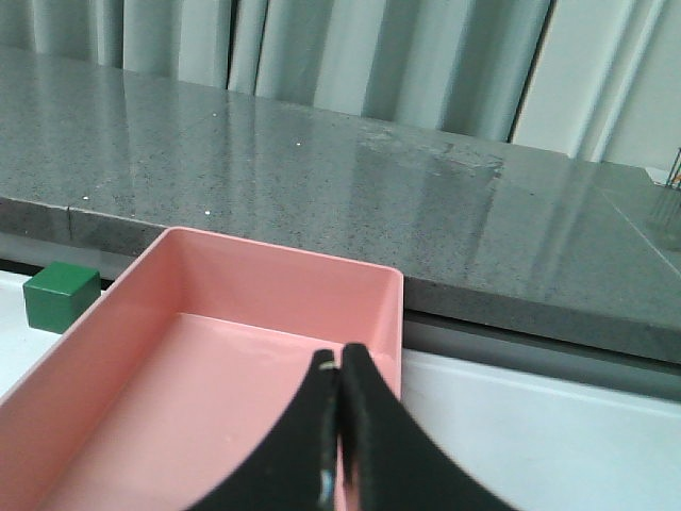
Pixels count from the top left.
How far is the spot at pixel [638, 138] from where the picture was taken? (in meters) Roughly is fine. 1.09 meters, roughly.
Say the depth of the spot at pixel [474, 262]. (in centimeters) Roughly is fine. Approximately 59 centimeters.
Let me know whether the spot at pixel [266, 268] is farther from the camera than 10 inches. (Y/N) Y
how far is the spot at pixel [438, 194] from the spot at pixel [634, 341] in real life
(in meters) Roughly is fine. They're about 0.32 meters apart.
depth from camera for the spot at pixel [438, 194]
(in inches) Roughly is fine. It's 30 inches away.
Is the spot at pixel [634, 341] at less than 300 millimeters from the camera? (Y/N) N
